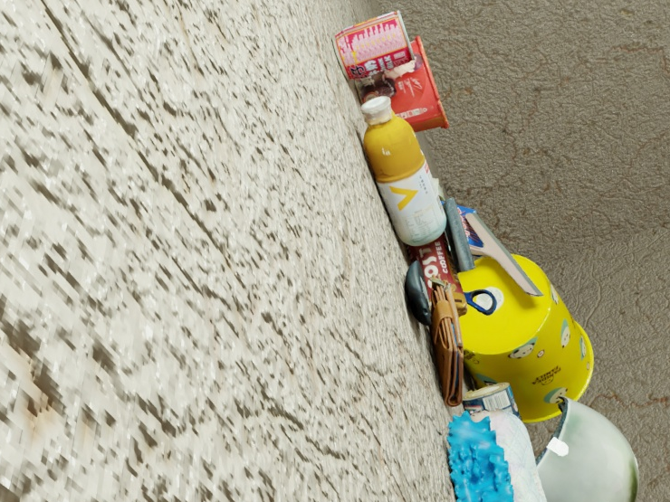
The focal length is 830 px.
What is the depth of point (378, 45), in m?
1.042
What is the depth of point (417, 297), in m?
0.954
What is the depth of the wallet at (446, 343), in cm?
100.5
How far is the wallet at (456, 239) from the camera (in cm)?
111.6
